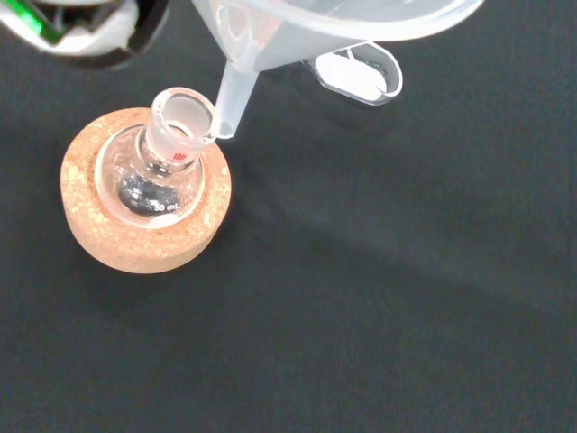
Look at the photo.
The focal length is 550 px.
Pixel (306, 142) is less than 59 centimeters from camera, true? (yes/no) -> Yes.
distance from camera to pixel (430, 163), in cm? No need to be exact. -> Approx. 36 centimeters.
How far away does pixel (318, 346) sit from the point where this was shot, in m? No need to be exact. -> Approx. 0.29 meters.
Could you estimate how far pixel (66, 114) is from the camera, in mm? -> Approx. 294 millimeters.
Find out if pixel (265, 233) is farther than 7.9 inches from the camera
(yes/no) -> Yes.
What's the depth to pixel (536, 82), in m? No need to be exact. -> Approx. 0.41 meters.
